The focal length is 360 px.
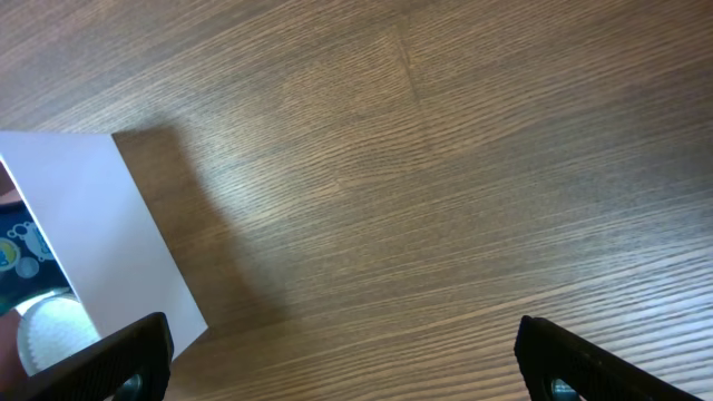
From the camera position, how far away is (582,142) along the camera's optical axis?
25.0 centimetres

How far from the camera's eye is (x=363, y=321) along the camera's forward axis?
297 millimetres

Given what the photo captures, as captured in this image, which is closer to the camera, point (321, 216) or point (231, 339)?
point (321, 216)

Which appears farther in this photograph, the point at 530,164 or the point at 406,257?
the point at 406,257

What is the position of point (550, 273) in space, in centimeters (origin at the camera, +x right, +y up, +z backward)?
(14.7, -5.5, -26.7)

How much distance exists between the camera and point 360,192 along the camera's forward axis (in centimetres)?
28.0

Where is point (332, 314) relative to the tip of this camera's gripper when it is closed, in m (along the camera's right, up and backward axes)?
(-0.017, -0.061, -0.206)

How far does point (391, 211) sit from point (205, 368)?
22.5cm

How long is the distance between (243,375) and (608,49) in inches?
15.09

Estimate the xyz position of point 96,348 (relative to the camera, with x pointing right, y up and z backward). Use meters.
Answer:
(-0.050, -0.029, -0.070)

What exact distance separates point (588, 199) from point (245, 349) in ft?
0.99

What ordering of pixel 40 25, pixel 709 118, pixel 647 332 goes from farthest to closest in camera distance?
pixel 40 25 > pixel 647 332 > pixel 709 118

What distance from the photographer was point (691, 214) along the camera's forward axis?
0.25m

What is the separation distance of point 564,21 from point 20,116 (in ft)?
1.46

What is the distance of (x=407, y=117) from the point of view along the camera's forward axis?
266 mm

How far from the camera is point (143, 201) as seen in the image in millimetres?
309

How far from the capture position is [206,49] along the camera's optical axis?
0.923 feet

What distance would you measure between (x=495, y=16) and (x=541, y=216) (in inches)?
5.71

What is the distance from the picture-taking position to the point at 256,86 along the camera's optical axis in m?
0.28

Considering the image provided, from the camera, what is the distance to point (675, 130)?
24.0 cm

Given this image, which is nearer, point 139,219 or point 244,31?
point 244,31

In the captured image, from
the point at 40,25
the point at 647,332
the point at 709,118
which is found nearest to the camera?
the point at 709,118

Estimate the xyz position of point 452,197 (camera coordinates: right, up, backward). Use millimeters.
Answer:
(74, 1, -270)

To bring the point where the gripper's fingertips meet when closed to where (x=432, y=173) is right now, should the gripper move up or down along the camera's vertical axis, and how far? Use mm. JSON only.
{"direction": "up", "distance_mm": 54}

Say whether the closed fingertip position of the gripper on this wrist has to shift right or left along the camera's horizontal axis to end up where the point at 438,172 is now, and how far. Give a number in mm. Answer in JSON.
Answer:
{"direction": "right", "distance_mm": 63}

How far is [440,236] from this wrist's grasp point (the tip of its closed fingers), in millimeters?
193

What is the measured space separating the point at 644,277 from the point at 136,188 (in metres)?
0.40
